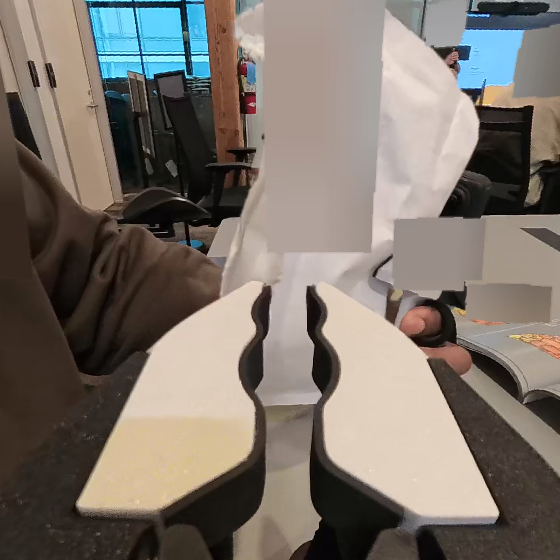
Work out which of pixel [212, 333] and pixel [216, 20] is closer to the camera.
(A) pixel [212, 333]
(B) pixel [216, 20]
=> (A)
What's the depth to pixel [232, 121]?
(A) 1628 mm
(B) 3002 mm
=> (B)
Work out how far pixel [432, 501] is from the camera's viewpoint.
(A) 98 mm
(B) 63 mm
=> (B)
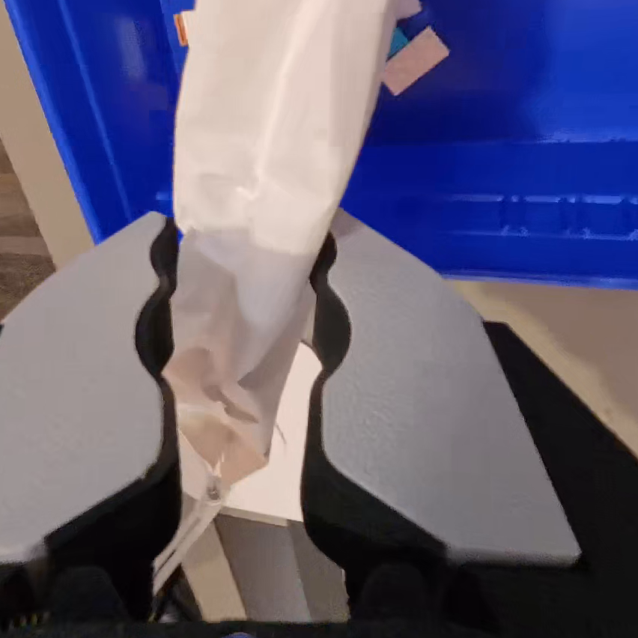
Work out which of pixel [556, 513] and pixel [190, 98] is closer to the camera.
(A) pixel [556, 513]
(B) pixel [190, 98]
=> (A)
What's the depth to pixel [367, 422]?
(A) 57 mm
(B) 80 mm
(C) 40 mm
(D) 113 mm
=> (B)
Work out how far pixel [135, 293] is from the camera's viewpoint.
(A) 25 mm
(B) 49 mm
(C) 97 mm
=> (C)
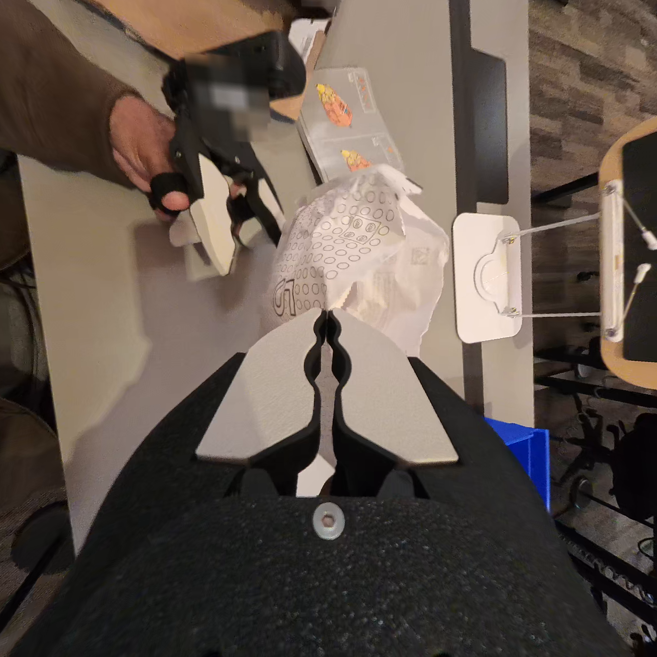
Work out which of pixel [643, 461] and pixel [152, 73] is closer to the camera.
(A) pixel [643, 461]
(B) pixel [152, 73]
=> (B)
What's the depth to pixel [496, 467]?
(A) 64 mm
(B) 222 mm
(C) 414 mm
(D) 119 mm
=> (A)
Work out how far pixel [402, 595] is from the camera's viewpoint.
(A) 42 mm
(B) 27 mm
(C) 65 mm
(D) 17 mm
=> (A)
